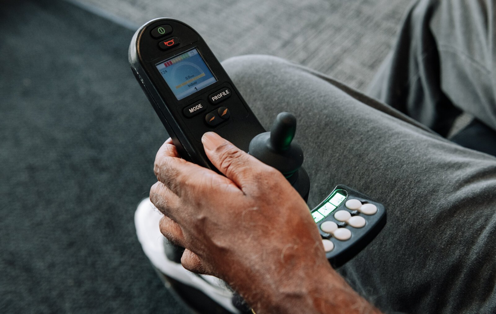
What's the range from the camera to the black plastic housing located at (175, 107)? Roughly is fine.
0.37m

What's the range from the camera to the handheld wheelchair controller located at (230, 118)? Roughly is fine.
0.38m

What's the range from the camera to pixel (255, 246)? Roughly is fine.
0.30m

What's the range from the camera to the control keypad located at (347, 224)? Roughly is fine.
0.35m

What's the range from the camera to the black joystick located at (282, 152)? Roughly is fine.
0.33m

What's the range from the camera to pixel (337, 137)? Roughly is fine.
0.42m

